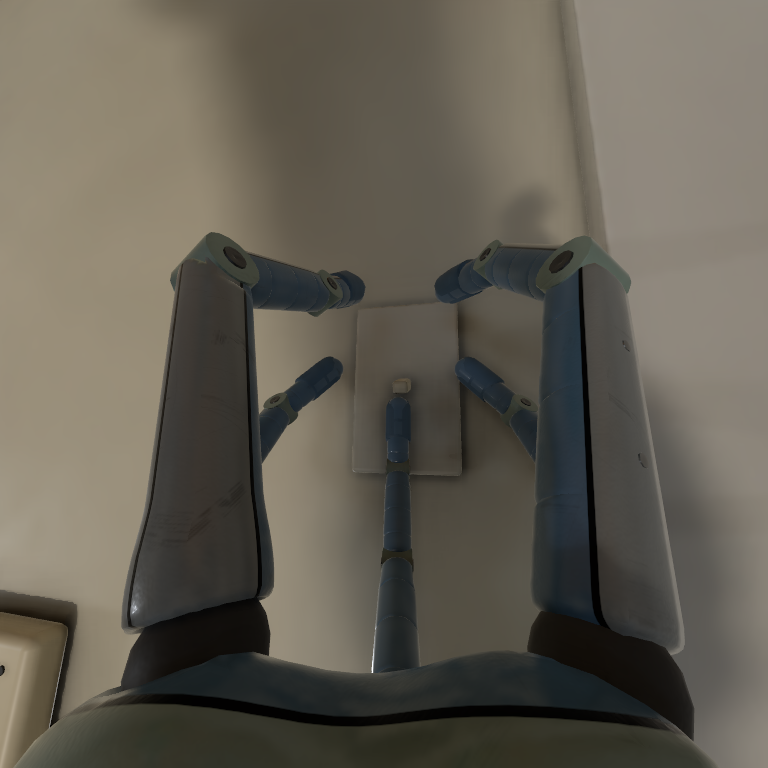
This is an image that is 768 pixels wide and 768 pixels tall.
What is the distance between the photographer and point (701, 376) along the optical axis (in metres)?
0.160

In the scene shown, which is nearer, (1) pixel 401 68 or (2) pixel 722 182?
(2) pixel 722 182

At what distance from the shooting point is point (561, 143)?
227 mm

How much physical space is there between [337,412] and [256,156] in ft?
0.825

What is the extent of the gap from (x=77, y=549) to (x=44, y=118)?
0.495 m

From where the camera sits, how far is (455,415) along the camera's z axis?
7.79 inches

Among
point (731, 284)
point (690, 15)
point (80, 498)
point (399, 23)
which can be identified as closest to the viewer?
point (731, 284)

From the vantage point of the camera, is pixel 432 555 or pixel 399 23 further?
pixel 399 23

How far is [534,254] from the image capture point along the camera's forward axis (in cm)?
8.4

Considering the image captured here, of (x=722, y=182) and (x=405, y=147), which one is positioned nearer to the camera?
(x=722, y=182)

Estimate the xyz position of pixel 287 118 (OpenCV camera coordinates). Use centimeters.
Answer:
(-8.8, -24.3, 29.2)

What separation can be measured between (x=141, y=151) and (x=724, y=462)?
0.527 meters

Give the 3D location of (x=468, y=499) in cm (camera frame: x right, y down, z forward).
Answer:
(5.1, 7.0, 19.3)

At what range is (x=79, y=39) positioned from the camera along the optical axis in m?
0.401

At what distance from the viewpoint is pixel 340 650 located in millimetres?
192

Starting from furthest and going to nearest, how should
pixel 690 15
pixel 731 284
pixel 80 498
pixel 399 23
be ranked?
pixel 399 23 > pixel 80 498 > pixel 690 15 > pixel 731 284

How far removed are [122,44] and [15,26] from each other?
0.238 m

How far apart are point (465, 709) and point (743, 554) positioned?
0.201 m

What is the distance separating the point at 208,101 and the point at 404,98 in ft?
0.678

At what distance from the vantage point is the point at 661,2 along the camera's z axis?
20.7 cm

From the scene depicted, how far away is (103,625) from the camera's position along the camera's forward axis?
0.754ft

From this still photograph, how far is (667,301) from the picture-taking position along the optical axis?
171 millimetres

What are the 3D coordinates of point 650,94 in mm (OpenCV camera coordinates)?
(164, -178, 196)
